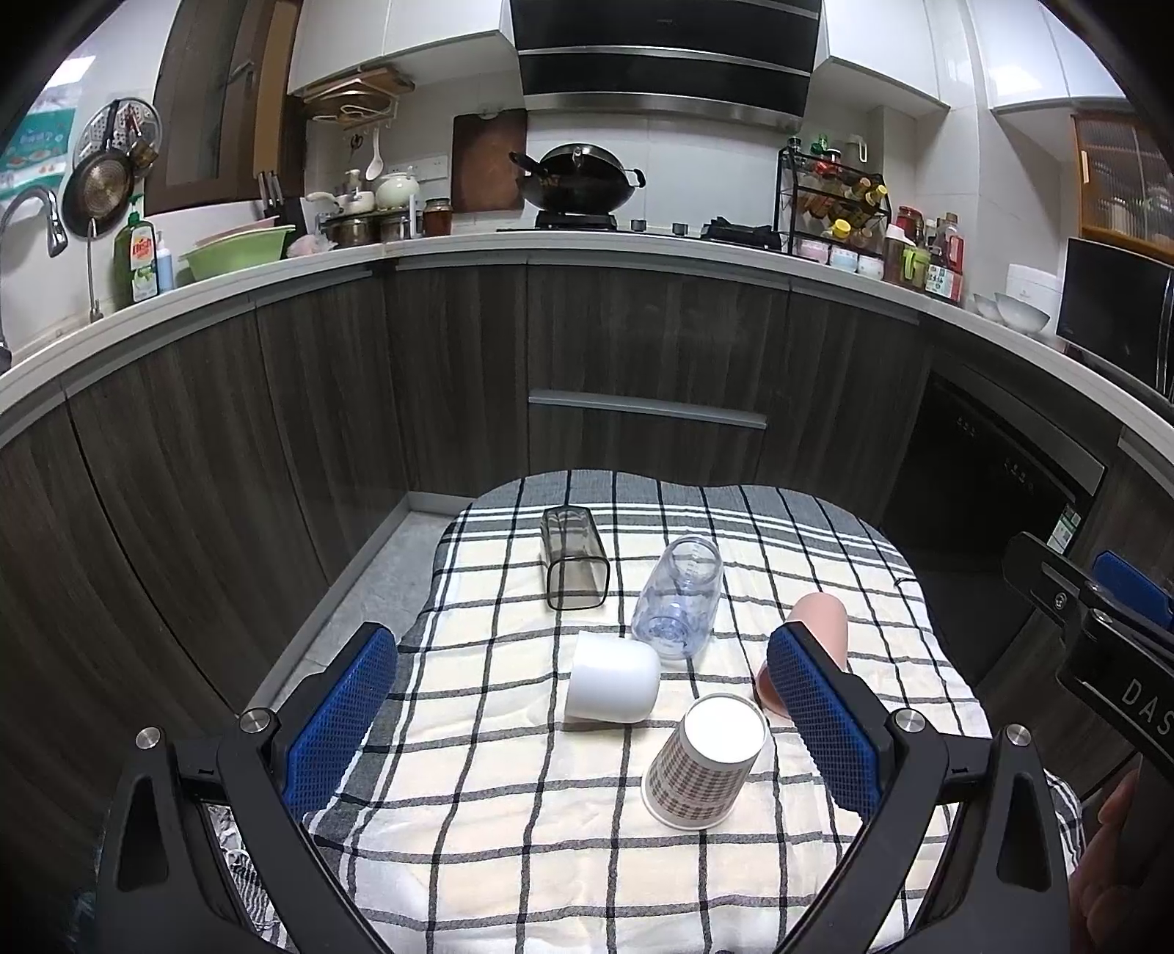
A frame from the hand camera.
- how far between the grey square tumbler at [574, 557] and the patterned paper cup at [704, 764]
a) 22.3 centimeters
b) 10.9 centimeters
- a
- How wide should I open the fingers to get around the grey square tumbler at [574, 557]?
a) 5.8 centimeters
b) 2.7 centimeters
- a
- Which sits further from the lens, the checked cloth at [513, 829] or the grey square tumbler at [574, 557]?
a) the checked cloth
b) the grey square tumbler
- b
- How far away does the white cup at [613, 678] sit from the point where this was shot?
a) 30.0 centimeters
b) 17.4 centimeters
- a
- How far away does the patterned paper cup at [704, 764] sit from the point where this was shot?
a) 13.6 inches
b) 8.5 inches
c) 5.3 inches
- b
